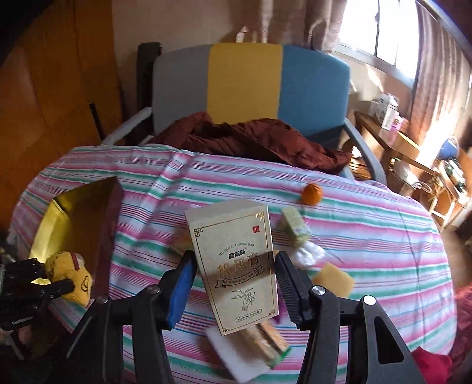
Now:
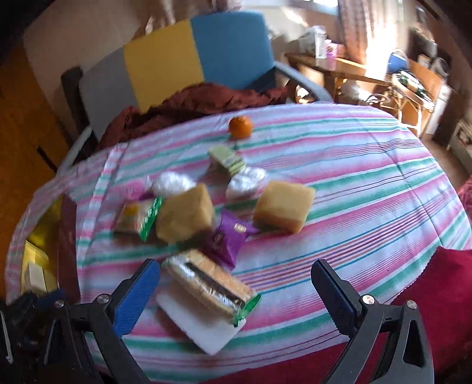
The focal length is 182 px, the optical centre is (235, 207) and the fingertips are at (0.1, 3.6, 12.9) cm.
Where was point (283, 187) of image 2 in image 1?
[335, 272]
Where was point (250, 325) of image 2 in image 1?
[280, 367]
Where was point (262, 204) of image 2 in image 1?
[317, 282]
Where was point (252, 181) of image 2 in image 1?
[313, 258]
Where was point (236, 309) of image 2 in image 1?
[276, 356]
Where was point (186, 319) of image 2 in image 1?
[230, 353]
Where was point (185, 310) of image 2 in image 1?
[231, 346]
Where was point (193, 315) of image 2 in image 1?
[237, 352]
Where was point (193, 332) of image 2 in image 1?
[232, 364]
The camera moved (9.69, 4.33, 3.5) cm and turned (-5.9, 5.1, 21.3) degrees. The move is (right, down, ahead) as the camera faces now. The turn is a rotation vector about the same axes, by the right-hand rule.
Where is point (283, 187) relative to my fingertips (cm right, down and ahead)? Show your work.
Same point in image 1: (335, 272)
Lens distortion: too large to triangulate
Depth by eye ~ 23.2 cm
Right of the camera ~ 6.4 cm
Down from the camera ~ -2.5 cm
Offset = (right, down, depth) - fingertips = (6.4, -2.5, 23.2) - (0.1, 3.6, 12.9) = (6.3, -6.1, 10.3) cm
Between the fingers? no
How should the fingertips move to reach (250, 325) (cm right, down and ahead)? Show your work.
Same point in image 1: (280, 367)
Lens distortion: too large to triangulate
Depth by eye ~ 17.3 cm
Right of the camera ~ 1.8 cm
Down from the camera ~ 13.3 cm
Offset = (right, down, depth) - fingertips = (1.8, 13.3, 17.3) - (0.1, 3.6, 12.9) = (1.7, 9.7, 4.4) cm
Between the fingers? no
